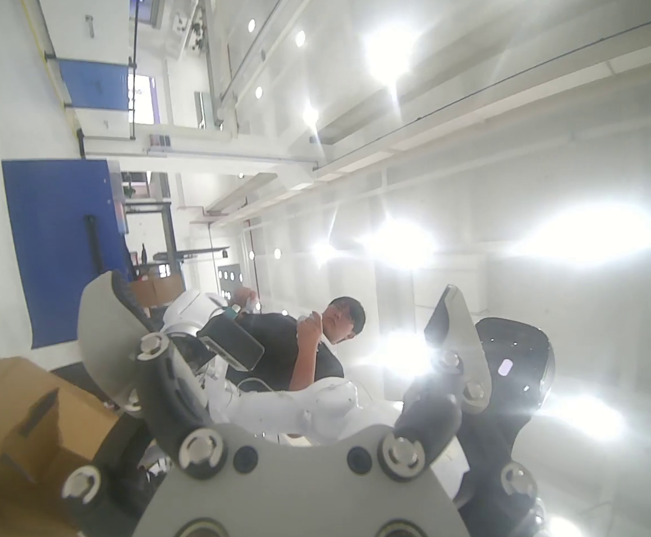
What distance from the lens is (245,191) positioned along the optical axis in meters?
8.190

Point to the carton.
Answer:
(13, 427)

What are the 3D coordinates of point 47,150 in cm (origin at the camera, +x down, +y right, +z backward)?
(-160.2, -371.7, -314.8)

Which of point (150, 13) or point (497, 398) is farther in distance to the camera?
point (150, 13)

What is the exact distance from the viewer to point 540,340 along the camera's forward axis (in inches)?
20.72

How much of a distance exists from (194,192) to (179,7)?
4.432m

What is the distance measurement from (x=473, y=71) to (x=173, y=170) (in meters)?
6.807

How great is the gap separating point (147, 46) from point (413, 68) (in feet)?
19.291

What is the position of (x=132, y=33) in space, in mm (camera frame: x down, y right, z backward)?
(-3141, -2556, -3210)

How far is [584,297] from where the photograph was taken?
340.9 centimetres

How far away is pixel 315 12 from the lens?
4.883m

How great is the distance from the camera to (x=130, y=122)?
5.089 m

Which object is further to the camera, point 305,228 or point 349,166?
point 305,228

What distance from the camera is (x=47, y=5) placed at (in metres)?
2.428

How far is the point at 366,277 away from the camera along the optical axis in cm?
609.7

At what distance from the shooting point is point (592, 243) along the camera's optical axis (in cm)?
334.7

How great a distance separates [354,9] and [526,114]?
129.54 inches
